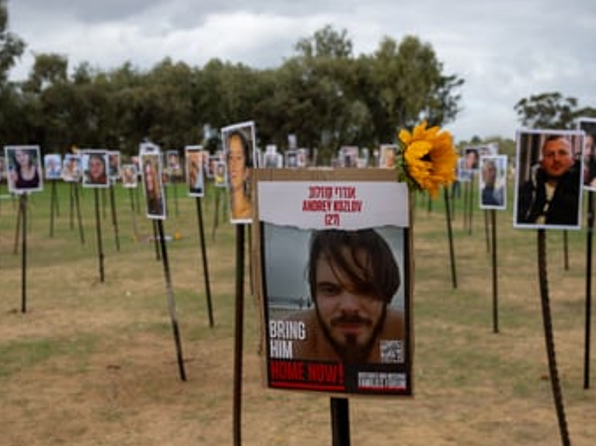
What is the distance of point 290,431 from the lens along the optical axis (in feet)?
22.0

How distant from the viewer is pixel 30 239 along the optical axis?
23.4m

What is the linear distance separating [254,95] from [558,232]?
42.9 meters

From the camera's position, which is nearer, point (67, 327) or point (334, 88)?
point (67, 327)

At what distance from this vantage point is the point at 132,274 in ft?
52.9

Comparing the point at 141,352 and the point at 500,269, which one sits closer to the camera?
the point at 141,352

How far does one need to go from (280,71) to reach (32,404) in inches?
2205

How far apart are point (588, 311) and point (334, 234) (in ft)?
17.3

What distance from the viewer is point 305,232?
254 centimetres

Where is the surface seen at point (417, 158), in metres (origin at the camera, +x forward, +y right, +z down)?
(2.42, 0.40, -0.21)

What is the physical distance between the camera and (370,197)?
2.45 m

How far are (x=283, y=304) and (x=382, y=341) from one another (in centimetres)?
37

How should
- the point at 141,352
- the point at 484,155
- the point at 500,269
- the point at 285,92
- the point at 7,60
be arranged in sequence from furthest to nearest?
the point at 285,92 → the point at 7,60 → the point at 500,269 → the point at 484,155 → the point at 141,352

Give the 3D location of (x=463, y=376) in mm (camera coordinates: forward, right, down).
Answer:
(8191, 1892, 1759)

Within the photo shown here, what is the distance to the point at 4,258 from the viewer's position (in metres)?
18.8

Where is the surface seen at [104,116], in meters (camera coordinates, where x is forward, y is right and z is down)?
(60.67, -15.24, -8.33)

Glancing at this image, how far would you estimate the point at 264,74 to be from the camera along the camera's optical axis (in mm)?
62318

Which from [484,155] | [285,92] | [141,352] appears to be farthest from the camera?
[285,92]

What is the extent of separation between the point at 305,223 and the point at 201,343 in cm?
793

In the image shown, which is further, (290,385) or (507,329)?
(507,329)

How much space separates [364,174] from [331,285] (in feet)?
1.29

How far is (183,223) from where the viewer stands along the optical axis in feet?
92.4

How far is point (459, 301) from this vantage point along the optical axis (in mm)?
12493
